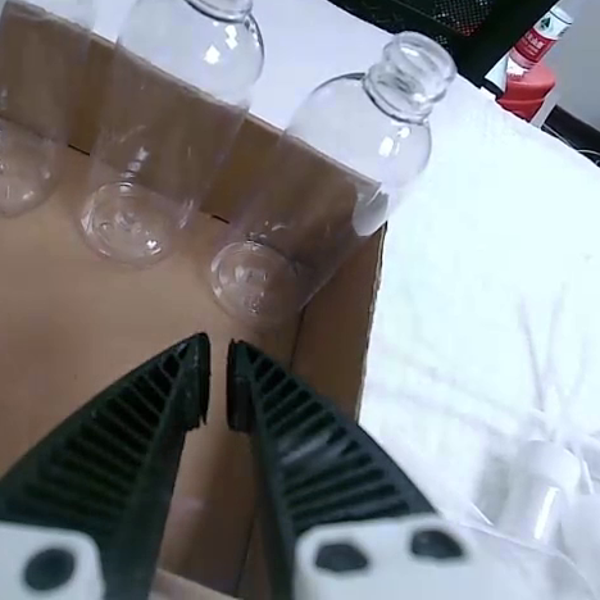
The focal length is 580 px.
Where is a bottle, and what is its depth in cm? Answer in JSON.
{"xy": [349, 154], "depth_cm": 16.9}
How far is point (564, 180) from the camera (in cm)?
41.7
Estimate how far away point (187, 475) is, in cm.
19.5
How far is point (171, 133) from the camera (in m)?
0.18
